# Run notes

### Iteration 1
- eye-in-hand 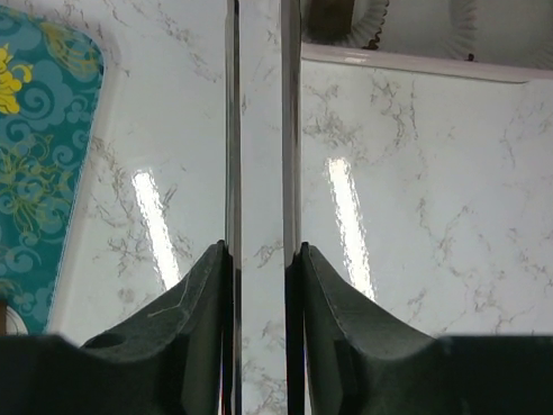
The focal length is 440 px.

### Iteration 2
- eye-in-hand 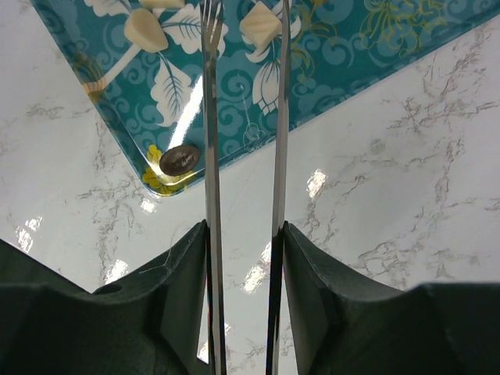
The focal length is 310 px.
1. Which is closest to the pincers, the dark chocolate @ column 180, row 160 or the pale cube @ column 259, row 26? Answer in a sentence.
The hand is nearer to either the dark chocolate @ column 180, row 160 or the pale cube @ column 259, row 26, and that one is the dark chocolate.
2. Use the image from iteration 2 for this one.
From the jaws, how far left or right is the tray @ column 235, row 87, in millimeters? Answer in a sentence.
For the fingers to line up with the tray @ column 235, row 87, the hand should shift 8 millimeters to the left.
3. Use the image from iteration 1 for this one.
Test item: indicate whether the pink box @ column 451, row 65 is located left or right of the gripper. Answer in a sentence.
Measured against the claw, the pink box @ column 451, row 65 lies right.
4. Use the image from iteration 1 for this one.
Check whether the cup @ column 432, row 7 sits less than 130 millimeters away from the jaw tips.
no
